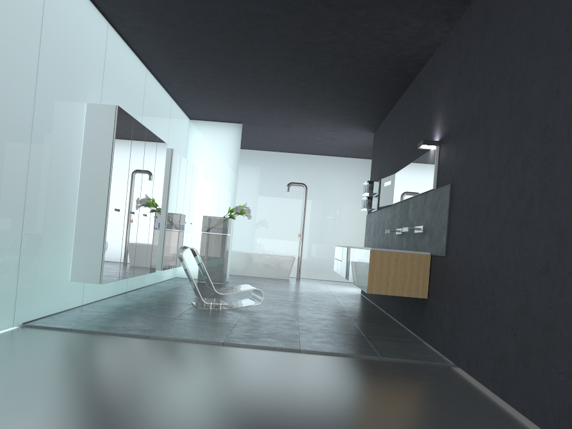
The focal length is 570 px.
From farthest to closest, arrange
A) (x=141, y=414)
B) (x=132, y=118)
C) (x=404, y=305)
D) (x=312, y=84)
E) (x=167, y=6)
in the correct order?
1. (x=312, y=84)
2. (x=404, y=305)
3. (x=132, y=118)
4. (x=167, y=6)
5. (x=141, y=414)

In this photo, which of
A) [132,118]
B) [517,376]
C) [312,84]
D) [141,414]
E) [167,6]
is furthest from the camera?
[312,84]

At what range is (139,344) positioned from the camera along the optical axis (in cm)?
534

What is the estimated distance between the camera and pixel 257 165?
17.3 meters

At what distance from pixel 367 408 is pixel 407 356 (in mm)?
2116

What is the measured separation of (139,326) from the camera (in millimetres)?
6223

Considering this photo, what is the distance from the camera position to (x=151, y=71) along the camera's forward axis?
9.76 meters

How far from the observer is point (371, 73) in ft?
29.2

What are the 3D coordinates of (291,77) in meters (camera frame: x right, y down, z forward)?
(0.08, -2.27, 9.45)

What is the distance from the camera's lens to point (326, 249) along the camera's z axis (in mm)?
17174

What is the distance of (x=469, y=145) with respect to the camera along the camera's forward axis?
227 inches

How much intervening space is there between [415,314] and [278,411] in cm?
426

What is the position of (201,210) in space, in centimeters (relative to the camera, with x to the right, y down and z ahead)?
(-200, -10, 1343)

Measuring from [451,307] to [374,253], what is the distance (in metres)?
1.30

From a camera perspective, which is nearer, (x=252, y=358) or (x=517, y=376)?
(x=517, y=376)

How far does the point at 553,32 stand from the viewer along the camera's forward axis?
4.05 metres

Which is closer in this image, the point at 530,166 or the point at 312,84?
the point at 530,166

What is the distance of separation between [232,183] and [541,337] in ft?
33.6

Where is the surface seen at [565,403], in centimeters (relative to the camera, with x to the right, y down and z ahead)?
(166, 112, 338)

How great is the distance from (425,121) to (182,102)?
5804 mm

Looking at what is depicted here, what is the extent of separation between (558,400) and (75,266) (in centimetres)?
550

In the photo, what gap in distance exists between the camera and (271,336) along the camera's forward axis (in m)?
6.31

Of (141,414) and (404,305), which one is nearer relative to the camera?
(141,414)
